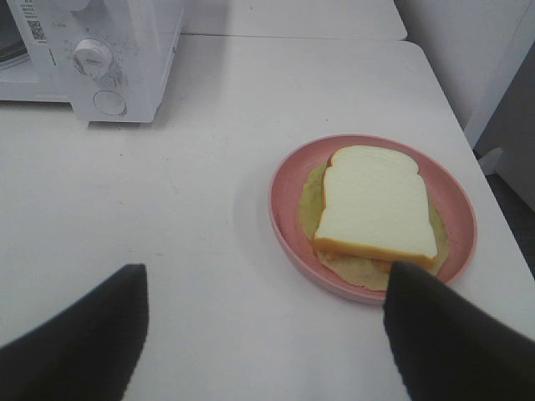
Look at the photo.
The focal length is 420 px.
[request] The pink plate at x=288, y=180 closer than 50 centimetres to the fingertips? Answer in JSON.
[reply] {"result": true}
